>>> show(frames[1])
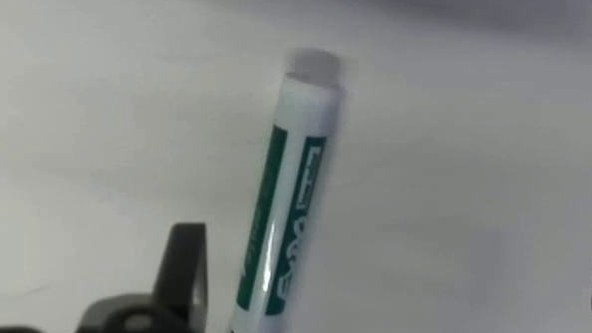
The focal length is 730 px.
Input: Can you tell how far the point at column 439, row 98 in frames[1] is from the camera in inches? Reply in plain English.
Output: Around 10.1in.
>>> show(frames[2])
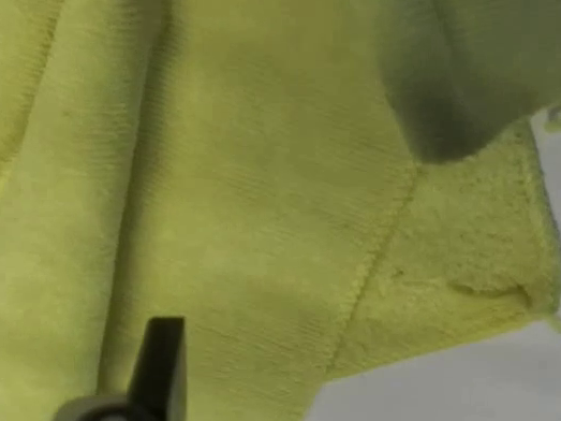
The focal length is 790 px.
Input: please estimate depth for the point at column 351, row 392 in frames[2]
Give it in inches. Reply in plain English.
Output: Roughly 9.8in.
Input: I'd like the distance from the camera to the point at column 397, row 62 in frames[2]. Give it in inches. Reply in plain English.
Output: 7.3in or so.
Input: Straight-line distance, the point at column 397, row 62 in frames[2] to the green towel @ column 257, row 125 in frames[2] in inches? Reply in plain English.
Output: The distance is about 1.7in.
